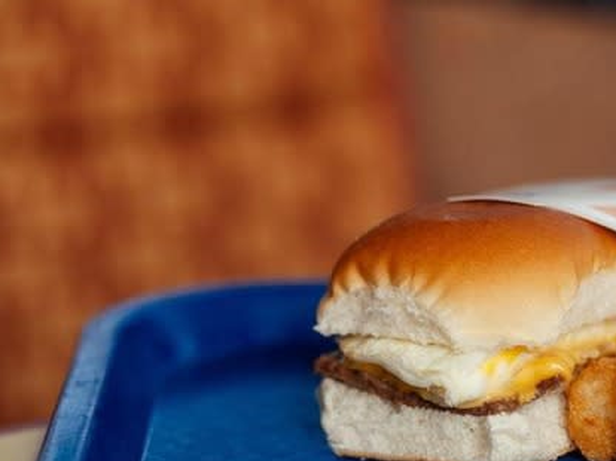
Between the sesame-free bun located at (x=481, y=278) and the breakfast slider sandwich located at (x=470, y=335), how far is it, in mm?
13 millimeters
